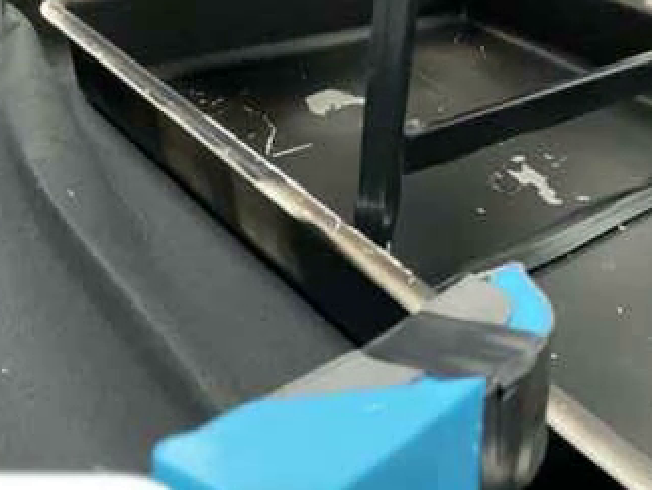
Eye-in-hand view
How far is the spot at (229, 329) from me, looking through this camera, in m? 0.289
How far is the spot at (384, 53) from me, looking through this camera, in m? 0.238
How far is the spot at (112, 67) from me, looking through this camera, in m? 0.370
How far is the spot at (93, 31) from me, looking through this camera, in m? 0.391
